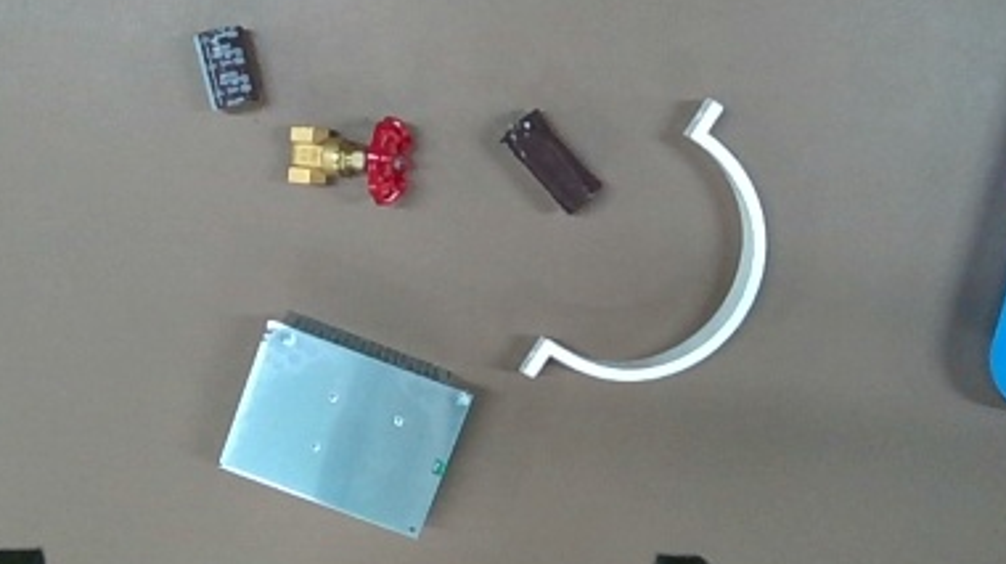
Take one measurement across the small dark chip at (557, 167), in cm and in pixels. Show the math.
True span ~ 6.5 cm
Endpoints: (517, 120), (587, 203)
Span in the image = sqrt((587 - 517)**2 + (203 - 120)**2) = 109 px
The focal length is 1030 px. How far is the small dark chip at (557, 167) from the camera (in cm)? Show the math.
Depth = focal length * true span / span in the image = 1030 * 6.5 / 109 = 61.4 cm
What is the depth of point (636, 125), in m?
0.62
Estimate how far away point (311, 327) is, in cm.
64.7
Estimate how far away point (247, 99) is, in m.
0.61
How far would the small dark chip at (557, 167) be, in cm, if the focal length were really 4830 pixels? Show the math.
Depth = focal length * true span / span in the image = 4830 * 6.5 / 109 = 288.0 cm
